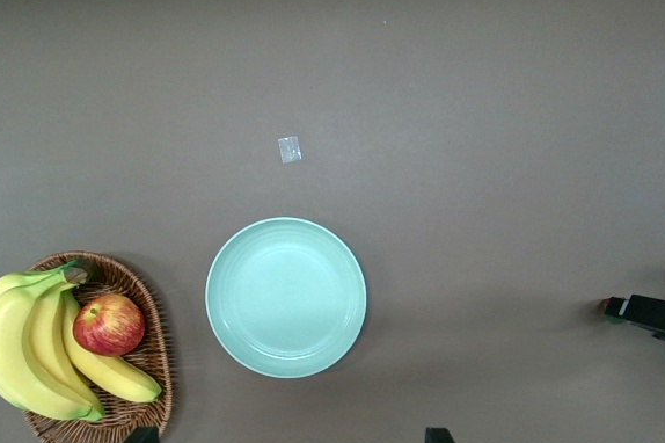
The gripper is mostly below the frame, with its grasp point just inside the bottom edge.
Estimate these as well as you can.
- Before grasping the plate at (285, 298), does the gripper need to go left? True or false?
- True.
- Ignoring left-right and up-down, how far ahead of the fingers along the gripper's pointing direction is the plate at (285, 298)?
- About 401 millimetres.
